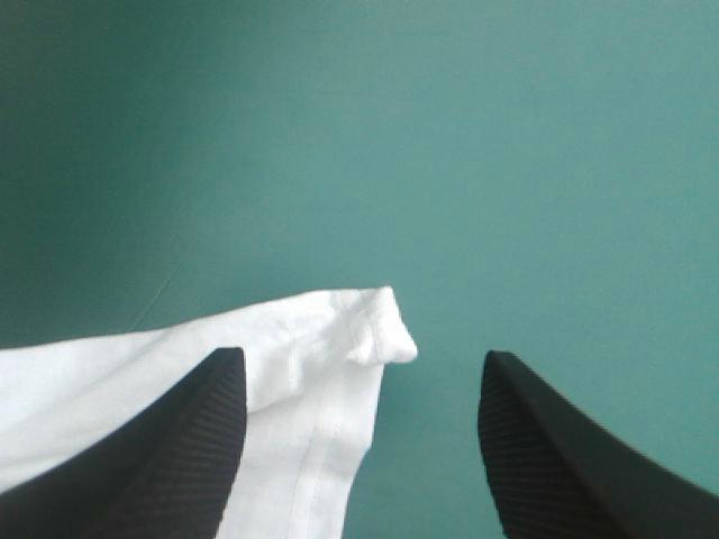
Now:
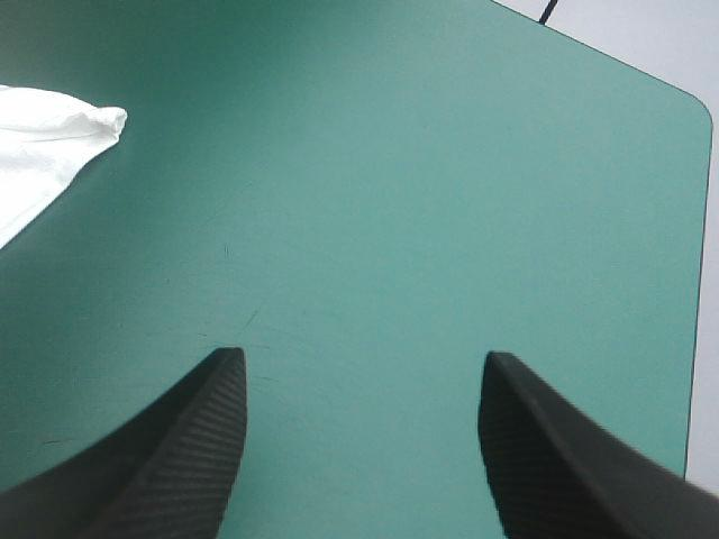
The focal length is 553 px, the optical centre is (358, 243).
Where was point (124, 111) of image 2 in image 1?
out of view
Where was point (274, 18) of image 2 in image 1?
out of view
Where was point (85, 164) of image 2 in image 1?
out of view
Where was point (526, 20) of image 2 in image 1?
out of view
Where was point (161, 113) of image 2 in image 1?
out of view
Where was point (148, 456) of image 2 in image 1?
on the gripper
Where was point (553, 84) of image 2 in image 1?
out of view
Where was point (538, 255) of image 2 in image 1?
out of view
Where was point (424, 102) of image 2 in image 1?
[534, 53]
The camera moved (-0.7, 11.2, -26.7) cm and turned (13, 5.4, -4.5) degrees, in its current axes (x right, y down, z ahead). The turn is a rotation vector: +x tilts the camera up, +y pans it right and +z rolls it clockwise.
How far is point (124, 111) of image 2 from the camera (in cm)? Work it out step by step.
Same point in image 1: out of view, so can't triangulate
Depth ≈ 43.2 cm
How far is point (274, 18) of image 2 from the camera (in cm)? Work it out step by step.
Same point in image 1: out of view, so can't triangulate
Depth ≈ 51.0 cm
